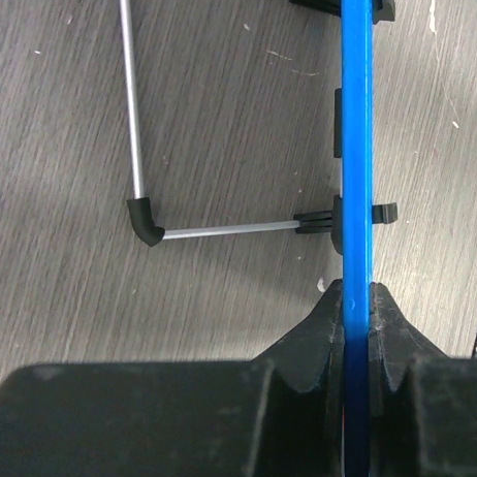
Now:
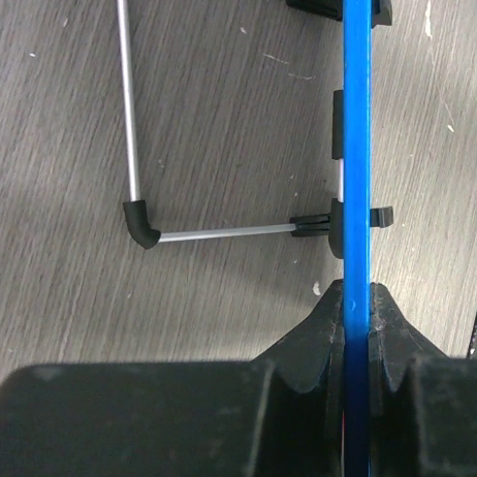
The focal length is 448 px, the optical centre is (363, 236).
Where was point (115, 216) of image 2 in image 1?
[119, 212]
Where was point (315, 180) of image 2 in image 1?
[319, 176]
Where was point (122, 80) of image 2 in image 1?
[126, 76]
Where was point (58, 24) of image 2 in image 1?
[62, 21]
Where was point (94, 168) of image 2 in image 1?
[99, 165]
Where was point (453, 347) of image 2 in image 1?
[459, 344]
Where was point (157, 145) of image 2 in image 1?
[161, 141]
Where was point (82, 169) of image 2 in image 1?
[86, 166]
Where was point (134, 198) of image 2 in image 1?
[138, 195]
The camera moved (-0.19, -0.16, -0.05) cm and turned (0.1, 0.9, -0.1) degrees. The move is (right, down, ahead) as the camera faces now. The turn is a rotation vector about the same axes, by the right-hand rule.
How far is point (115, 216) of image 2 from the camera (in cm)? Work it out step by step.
Match in image 1: (119, 212)
Lens distortion: small
Corrected for the turn = (119, 212) rotated by (-0.1, -0.9, 0.1) degrees = (110, 212)
Parallax in x = 110 − 115 = -5 px, too small to triangulate
Estimated depth ≈ 23.0 cm
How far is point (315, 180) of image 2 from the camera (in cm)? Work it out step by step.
Match in image 1: (319, 176)
Lens distortion: small
Corrected for the turn = (319, 176) rotated by (-0.1, -0.9, 0.1) degrees = (312, 177)
Parallax in x = 312 − 315 = -3 px, too small to triangulate
Estimated depth ≈ 30.4 cm
